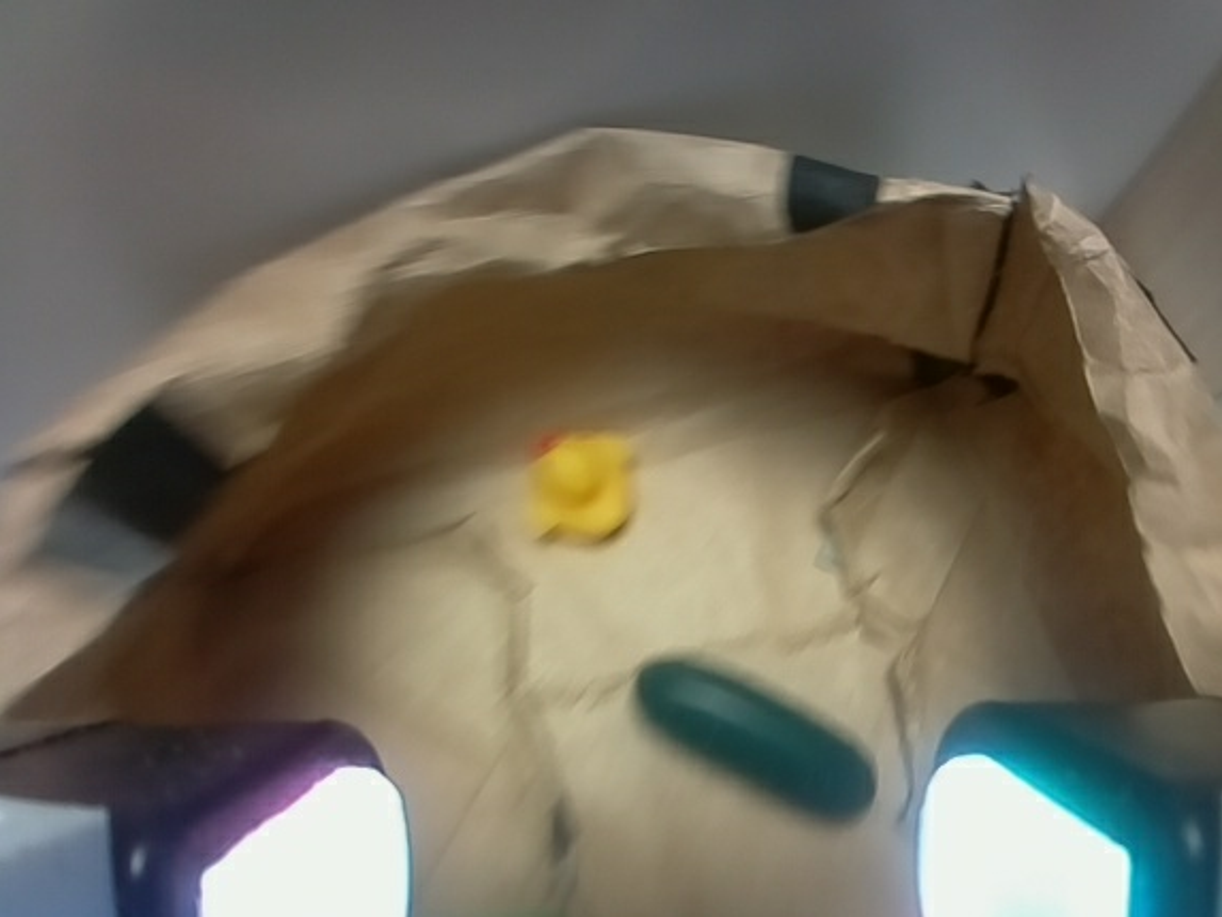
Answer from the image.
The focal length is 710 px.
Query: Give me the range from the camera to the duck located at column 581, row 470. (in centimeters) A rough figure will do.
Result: 20
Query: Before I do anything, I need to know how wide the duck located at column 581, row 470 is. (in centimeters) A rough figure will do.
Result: 3
